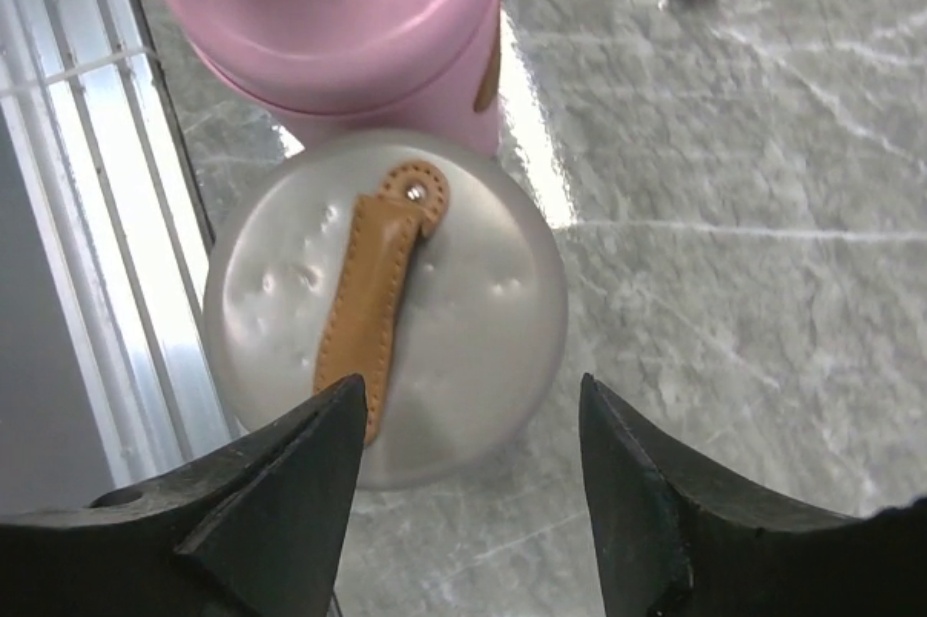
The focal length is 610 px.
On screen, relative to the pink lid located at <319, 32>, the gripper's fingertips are lower.
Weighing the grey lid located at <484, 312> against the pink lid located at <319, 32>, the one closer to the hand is the grey lid.
